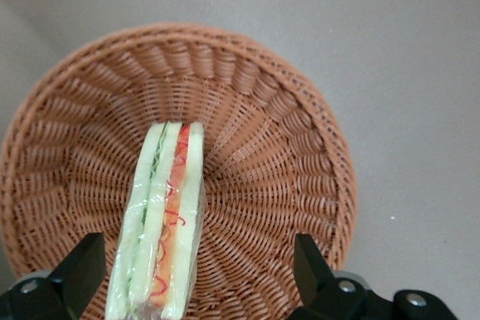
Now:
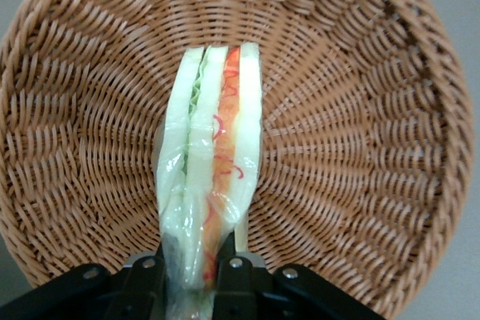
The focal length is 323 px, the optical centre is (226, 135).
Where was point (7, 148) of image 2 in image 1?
[14, 190]
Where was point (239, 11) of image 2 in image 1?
[197, 90]
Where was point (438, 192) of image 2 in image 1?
[333, 232]
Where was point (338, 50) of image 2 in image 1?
[271, 121]
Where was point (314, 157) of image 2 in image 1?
[250, 201]
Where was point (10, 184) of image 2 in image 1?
[15, 218]
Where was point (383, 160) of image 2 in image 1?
[302, 204]
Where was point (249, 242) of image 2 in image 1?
[201, 264]
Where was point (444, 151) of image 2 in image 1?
[337, 203]
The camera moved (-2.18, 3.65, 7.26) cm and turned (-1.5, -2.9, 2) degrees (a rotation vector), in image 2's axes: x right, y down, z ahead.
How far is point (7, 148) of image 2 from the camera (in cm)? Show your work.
Match in image 1: (14, 190)
Lens distortion: small
Corrected for the turn = (14, 190) rotated by (1.5, 2.9, -2) degrees = (39, 187)
Parallax in y = 187 − 148 = 39 px
Pixels from centre = 187 − 135 = 52 px
Depth = (focal length × move down − pixels from centre × move ahead) ÷ parallax = (323 × 3.65 − 52 × 7.26) ÷ 39 = (1178.95 − 377.52) ÷ 39 = 801.43 ÷ 39 = 20.5 cm
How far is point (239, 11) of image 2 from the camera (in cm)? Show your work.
Match in image 1: (197, 90)
Lens distortion: small
Corrected for the turn = (197, 90) rotated by (1.5, 2.9, -2) degrees = (212, 82)
Parallax in y = 82 − 11 = 71 px
Pixels from centre = 82 − 135 = -53 px
Depth = (focal length × move down − pixels from centre × move ahead) ÷ parallax = (323 × 3.65 − (-53) × 7.26) ÷ 71 = (1178.95 − (-384.78)) ÷ 71 = 1563.73 ÷ 71 = 22.0 cm
